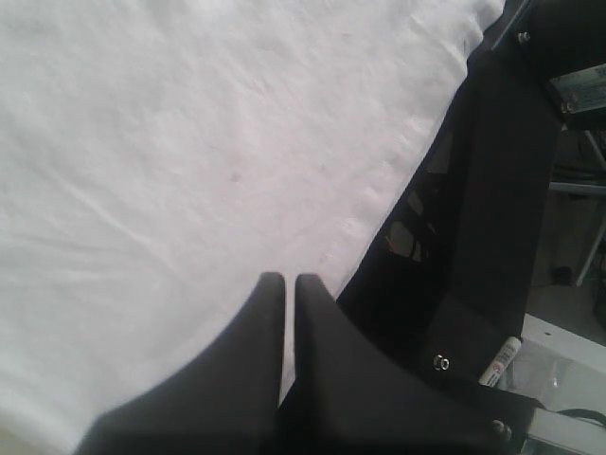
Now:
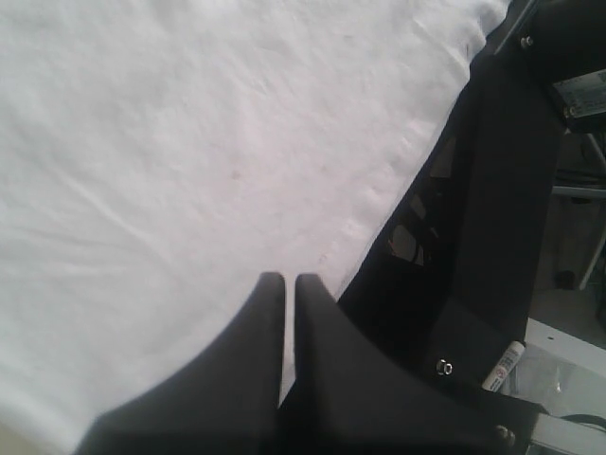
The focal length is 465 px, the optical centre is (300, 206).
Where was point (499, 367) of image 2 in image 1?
[496, 362]
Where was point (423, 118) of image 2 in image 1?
[421, 114]
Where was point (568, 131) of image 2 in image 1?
[565, 127]
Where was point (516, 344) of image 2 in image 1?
[513, 340]
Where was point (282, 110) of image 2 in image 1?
[280, 111]
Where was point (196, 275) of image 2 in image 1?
[197, 278]
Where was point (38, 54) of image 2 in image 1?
[34, 59]
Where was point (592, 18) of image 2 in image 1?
[589, 14]
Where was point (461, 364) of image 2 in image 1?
[458, 359]
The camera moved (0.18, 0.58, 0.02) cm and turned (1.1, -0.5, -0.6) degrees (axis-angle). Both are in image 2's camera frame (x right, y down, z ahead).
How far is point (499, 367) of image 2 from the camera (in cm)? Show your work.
In image 1: (496, 362)
Lens distortion: small
Corrected for the turn = (496, 362) rotated by (-1.1, 0.5, 0.6) degrees = (500, 375)
Shift in y = 375 - 367 = 8 px, too small to triangulate
Depth ≈ 44.2 cm
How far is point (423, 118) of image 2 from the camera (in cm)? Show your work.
In image 1: (421, 114)
Lens distortion: small
Corrected for the turn = (421, 114) rotated by (-1.1, 0.5, 0.6) degrees = (426, 124)
Shift in y = 124 - 118 = 6 px, too small to triangulate
Depth ≈ 33.8 cm
